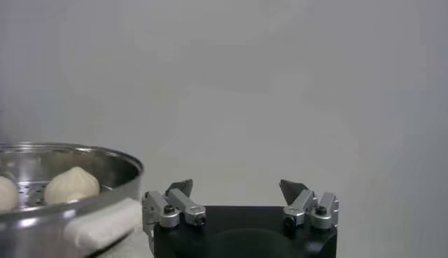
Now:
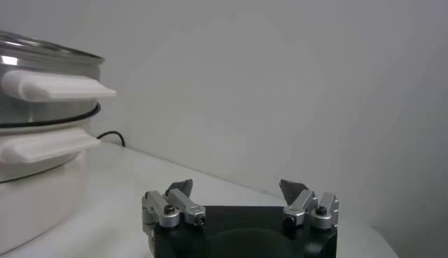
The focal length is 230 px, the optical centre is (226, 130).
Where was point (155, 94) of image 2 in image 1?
[189, 171]
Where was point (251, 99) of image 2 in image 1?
[283, 172]
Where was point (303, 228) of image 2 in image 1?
on the gripper
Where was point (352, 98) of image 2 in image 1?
[392, 167]
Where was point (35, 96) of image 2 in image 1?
[87, 245]
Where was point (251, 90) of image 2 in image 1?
[282, 163]
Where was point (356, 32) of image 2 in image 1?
[384, 101]
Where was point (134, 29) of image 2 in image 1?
[167, 113]
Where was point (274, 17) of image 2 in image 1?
[296, 93]
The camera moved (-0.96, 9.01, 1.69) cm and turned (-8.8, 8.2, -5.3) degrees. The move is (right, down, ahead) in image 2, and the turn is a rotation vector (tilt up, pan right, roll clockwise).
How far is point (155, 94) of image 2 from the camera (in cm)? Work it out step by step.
Same point in image 1: (189, 171)
Lens distortion: small
With the camera's turn undone = (189, 171) rotated by (8.8, -8.2, 5.3) degrees = (153, 131)
Shift in y = 131 − 94 = 37 px
Pixels from centre = 131 − 130 = 1 px
Depth = (focal length × move down − pixels from centre × move ahead) / shift = (230 × 9.01 − 1 × 1.69) / 37 = (2072.3 − 1.69) / 37 = 2070.61 / 37 = 56.0 cm
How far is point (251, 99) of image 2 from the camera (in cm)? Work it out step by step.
Same point in image 1: (283, 172)
Lens distortion: small
With the camera's turn undone = (283, 172) rotated by (8.8, -8.2, 5.3) degrees = (246, 139)
Shift in y = 139 − 99 = 40 px
Pixels from centre = 139 − 130 = 9 px
Depth = (focal length × move down − pixels from centre × move ahead) / shift = (230 × 9.01 − 9 × 1.69) / 40 = (2072.3 − 15.21) / 40 = 2057.09 / 40 = 51.4 cm
